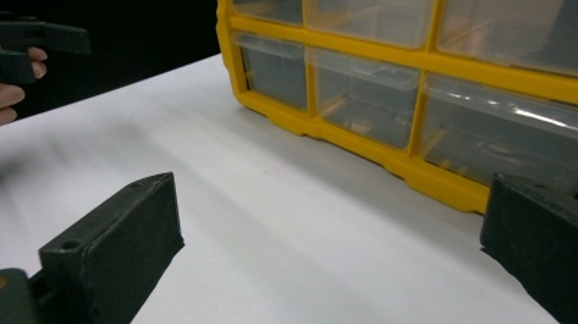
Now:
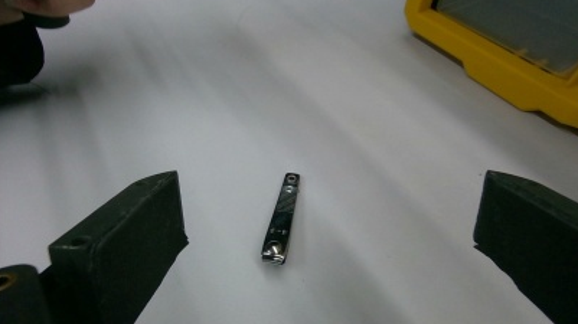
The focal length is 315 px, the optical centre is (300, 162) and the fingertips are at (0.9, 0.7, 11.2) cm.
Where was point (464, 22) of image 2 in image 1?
[264, 94]
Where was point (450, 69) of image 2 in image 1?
[263, 122]
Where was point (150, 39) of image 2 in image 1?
[62, 139]
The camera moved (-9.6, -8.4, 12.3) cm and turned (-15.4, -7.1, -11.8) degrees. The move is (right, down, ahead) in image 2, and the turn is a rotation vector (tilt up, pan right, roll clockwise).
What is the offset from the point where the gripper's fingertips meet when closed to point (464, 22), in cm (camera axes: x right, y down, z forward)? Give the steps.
In image 1: (264, 94)
Lens distortion: small
With the camera's turn undone = (264, 94) rotated by (15.4, 7.1, 11.8) degrees = (327, -4)
Disparity in x = 327 - 464 = -137 px
Pixels from centre = 327 - 300 = 27 px
Depth = (focal length * move right - pixels from centre * move ahead) / disparity = (315 * (-9.6) - 27 * 12.3) / (-137) = (-3024 - 332.1) / (-137) = -3356.1 / (-137) = 24.5 cm
Right of the camera ≈ 12.9 cm
Down from the camera ≈ -11.0 cm
Offset = (right, down, depth) - fingertips = (12.9, -11.0, 24.5) - (0.9, 0.7, 11.2) = (12.0, -11.7, 13.3) cm
If I closed now, would that point be between the fingertips? no
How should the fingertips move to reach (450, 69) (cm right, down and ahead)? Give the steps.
In image 1: (263, 122)
Lens distortion: small
With the camera's turn undone = (263, 122) rotated by (15.4, 7.1, 11.8) degrees = (320, 28)
Disparity in x = 320 - 450 = -130 px
Pixels from centre = 320 - 300 = 20 px
Depth = (focal length * move right - pixels from centre * move ahead) / disparity = (315 * (-9.6) - 20 * 12.3) / (-130) = (-3024 - 246) / (-130) = -3270 / (-130) = 25.2 cm
Right of the camera = (x - centre x) * depth / focal length = (450 - 300) * 25.2 / 315 = 12.0 cm
Down from the camera = (y - centre y) * depth / focal length = (69 - 162) * 25.2 / 315 = -7.4 cm
Offset = (right, down, depth) - fingertips = (12.0, -7.4, 25.2) - (0.9, 0.7, 11.2) = (11.1, -8.1, 14.0) cm
If I closed now, would that point be between the fingertips? no
